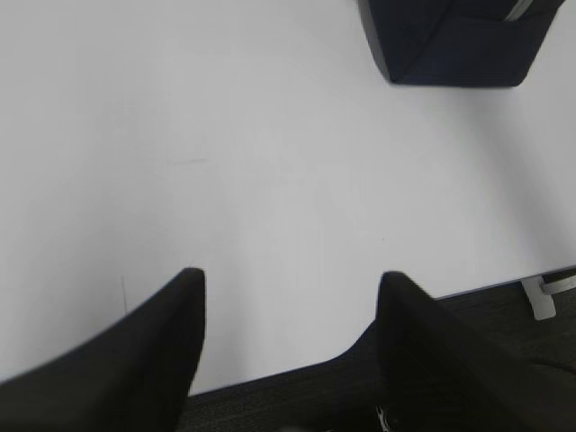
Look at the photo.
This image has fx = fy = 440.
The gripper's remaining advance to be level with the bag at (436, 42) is 0.302 meters.
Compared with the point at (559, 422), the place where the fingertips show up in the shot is higher.
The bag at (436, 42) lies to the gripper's right.
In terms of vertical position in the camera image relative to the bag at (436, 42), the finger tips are further down.
